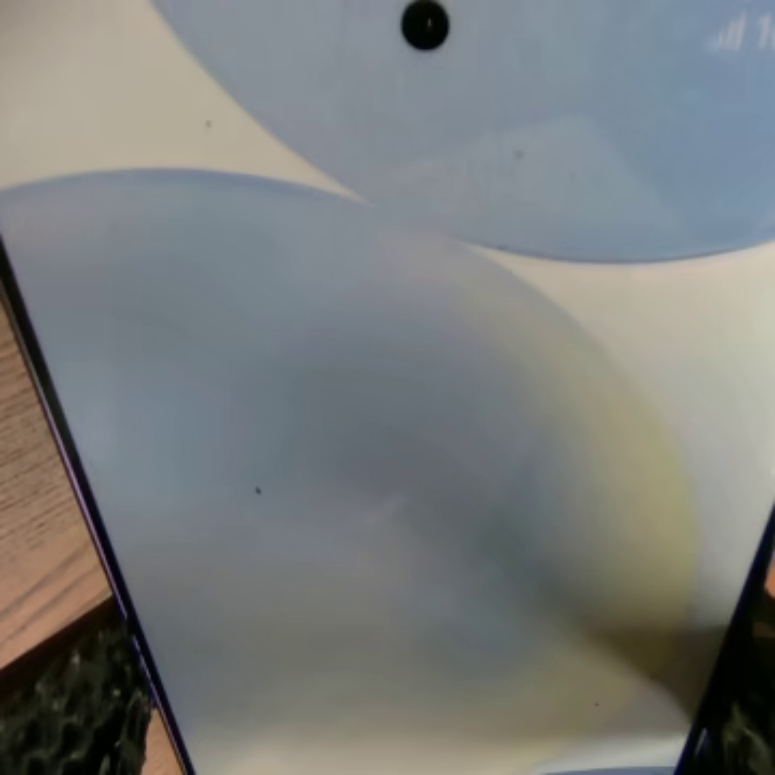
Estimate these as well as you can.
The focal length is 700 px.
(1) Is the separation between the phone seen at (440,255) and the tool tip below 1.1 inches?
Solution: Nope
